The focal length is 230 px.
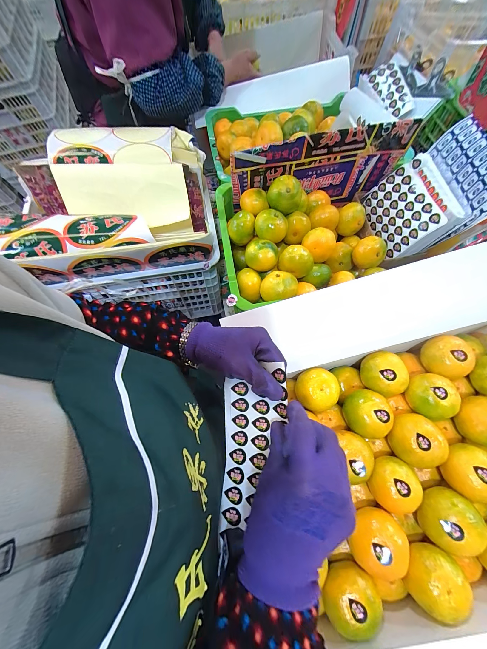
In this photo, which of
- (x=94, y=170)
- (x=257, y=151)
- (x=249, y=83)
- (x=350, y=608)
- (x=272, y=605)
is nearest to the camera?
(x=272, y=605)

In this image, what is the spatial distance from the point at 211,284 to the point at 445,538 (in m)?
0.600

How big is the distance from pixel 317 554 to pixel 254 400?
0.144 meters

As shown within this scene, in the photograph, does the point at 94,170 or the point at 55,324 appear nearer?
the point at 55,324

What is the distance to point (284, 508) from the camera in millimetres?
176

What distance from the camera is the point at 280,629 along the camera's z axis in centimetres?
15.8

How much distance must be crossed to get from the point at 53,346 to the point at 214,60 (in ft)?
2.610

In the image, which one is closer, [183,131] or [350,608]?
[350,608]

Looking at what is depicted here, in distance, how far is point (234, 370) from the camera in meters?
0.267

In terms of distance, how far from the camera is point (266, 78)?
67.7cm

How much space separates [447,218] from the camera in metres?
0.439

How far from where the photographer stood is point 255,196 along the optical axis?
18.78 inches

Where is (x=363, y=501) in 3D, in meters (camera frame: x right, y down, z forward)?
(0.172, 0.255, 0.331)

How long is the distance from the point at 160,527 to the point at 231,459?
15.1 centimetres

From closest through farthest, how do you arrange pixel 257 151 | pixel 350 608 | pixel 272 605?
pixel 272 605 → pixel 350 608 → pixel 257 151

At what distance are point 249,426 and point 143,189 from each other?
0.592 metres

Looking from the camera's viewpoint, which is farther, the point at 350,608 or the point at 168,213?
the point at 168,213

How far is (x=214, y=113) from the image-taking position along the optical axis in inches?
26.02

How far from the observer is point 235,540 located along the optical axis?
234mm

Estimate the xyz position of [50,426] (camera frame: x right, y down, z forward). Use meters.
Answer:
(-0.110, 0.058, 0.132)

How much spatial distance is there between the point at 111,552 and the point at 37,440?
7.0cm

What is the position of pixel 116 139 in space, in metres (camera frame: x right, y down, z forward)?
(-0.317, -0.461, 0.573)

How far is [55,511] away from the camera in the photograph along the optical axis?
0.122 metres
